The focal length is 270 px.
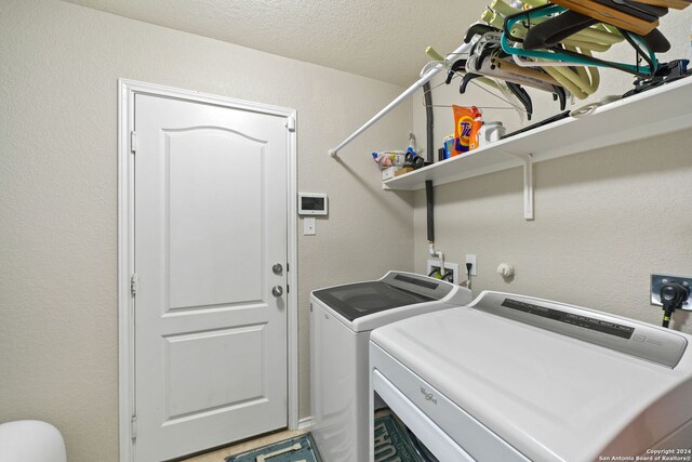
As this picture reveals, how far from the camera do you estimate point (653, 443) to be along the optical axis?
53 centimetres

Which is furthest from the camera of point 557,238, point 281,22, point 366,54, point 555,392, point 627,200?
point 366,54

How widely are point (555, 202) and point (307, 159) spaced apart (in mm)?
1499

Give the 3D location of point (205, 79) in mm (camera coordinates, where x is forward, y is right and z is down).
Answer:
(1707, -896, -969)

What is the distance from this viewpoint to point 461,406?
0.62 metres

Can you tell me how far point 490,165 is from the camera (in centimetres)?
154

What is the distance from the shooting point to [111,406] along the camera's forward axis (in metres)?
1.47

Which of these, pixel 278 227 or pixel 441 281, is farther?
pixel 278 227

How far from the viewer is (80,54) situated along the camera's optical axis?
145 cm

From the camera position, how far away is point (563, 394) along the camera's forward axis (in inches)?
23.1

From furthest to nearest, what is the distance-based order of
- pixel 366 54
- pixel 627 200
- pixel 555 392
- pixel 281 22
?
pixel 366 54
pixel 281 22
pixel 627 200
pixel 555 392

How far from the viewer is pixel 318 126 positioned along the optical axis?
200 centimetres

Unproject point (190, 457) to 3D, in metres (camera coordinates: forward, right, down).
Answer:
(1.63, -0.95, 1.38)

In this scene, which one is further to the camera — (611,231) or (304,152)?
(304,152)

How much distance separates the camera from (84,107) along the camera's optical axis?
4.76 ft

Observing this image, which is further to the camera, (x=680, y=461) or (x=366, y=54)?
(x=366, y=54)

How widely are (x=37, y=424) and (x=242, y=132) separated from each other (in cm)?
181

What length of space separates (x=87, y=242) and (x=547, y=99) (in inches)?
98.7

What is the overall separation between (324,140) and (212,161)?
0.80 metres

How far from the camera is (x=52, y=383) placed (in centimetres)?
138

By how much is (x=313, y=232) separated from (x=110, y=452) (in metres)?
1.67

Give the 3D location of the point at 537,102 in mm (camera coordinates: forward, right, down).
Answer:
(1354, 974, -653)

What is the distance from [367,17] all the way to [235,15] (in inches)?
29.8
